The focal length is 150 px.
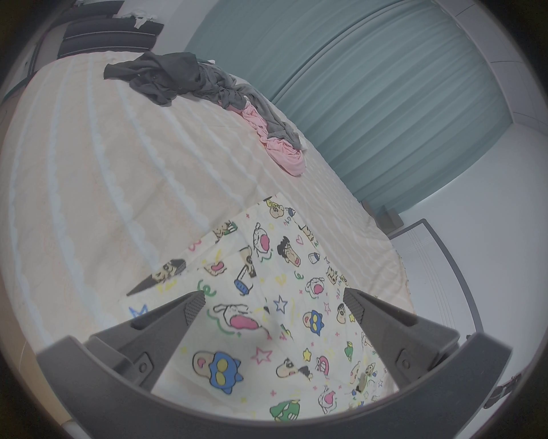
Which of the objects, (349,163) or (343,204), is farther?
(349,163)

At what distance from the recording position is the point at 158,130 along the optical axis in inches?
7.89

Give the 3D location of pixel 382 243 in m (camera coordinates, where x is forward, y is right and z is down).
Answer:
(0.696, 0.601, 0.135)

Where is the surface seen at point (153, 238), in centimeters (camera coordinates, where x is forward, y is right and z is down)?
(13.5, -13.2, 2.1)

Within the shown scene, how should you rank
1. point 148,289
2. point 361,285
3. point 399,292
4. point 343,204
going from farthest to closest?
point 343,204 > point 399,292 > point 361,285 > point 148,289

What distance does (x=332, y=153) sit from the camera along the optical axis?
1.283 meters

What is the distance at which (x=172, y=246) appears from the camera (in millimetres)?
146

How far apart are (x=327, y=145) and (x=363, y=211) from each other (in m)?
0.700

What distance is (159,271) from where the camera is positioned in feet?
0.397

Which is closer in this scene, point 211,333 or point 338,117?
point 211,333

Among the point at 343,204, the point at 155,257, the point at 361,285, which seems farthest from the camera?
the point at 343,204

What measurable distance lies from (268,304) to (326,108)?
1.508 metres

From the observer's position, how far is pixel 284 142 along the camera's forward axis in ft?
1.409

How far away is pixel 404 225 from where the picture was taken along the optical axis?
3.727 ft

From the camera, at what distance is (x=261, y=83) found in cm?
111.3

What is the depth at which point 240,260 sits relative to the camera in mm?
171

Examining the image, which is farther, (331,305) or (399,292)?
(399,292)

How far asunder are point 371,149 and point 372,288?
4.125ft

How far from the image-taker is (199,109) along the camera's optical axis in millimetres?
319

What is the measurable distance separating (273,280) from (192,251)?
0.404 ft

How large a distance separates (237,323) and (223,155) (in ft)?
0.970

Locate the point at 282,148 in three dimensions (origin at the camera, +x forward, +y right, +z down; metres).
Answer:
(0.433, 0.030, -0.219)

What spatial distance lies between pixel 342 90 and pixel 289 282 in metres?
1.526
